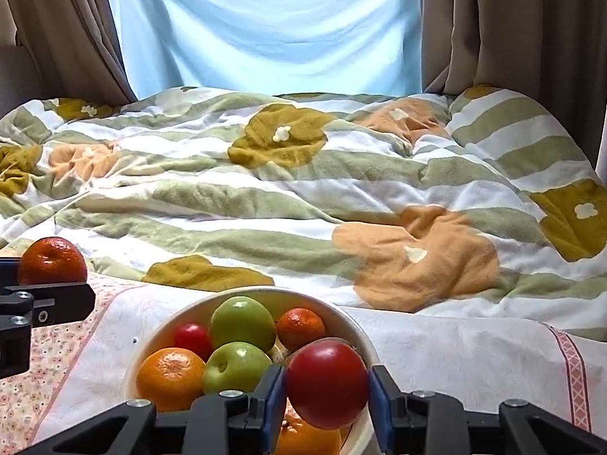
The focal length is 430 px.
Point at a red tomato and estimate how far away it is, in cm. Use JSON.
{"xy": [325, 375], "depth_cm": 13.5}
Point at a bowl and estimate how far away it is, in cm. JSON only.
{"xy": [277, 301], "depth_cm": 36.6}
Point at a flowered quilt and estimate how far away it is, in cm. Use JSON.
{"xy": [423, 203], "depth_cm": 77.5}
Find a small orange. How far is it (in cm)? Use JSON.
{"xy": [170, 375], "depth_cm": 28.7}
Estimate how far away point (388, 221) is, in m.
0.767
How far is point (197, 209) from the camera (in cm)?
84.4
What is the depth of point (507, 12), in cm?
87.8
